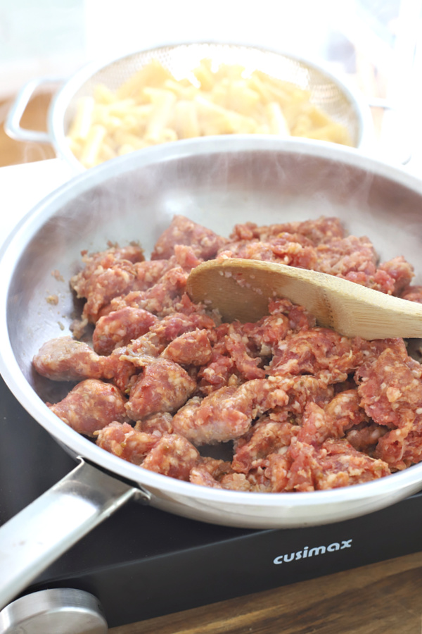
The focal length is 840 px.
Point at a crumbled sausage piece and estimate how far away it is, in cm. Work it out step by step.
Pixel: (91, 406)
Endpoints: (54, 413), (125, 400)
Size in the image = sqrt((125 - 54)^2 + (413 - 400)^2) = 72 px
Actual size ≈ 3.9 cm
Distance = focal length * actual size / size in the image = 840 * 3.9 / 72 = 45.5 cm
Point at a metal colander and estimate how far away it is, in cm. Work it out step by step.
Pixel: (190, 59)
Endpoints: (8, 118), (345, 84)
Size in the image = sqrt((345 - 8)^2 + (118 - 84)^2) = 339 px
Actual size ≈ 28.6 cm
Distance = focal length * actual size / size in the image = 840 * 28.6 / 339 = 70.9 cm
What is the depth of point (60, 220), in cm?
51.9
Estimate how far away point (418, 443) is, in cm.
44.1
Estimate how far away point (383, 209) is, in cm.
54.5
